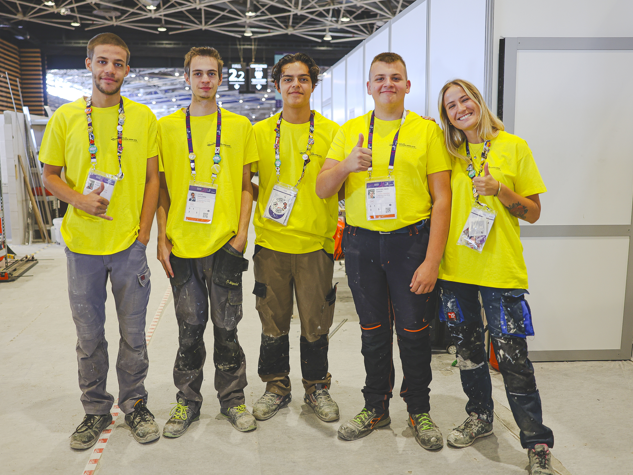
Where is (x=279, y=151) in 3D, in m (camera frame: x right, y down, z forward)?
(-0.18, -0.42, 2.34)

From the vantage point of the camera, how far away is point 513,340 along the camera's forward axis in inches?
79.8

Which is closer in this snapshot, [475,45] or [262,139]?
[262,139]

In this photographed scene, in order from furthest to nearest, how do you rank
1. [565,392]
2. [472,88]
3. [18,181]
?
1. [18,181]
2. [565,392]
3. [472,88]

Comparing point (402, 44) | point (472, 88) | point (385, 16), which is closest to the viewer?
point (472, 88)

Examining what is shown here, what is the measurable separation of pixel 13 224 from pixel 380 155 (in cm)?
784

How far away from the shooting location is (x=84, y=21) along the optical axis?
12.8m

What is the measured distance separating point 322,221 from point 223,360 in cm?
85

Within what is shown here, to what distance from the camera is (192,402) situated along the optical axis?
2.42 m

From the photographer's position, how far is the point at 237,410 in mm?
2412

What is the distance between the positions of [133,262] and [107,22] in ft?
41.7

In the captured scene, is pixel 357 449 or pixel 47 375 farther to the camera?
pixel 47 375

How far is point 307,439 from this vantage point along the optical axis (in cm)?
230

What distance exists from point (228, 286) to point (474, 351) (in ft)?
3.85

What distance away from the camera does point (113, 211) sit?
2132 millimetres

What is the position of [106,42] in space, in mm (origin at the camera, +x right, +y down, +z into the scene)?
(-917, -851, 2071)

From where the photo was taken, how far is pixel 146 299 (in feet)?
7.53

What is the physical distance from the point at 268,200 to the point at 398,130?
70 centimetres

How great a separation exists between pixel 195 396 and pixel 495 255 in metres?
1.59

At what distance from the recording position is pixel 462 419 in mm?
2512

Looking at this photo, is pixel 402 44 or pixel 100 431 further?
pixel 402 44

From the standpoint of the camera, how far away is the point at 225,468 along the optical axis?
208 centimetres

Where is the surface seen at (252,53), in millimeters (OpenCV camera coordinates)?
(-1961, -5581, 14525)
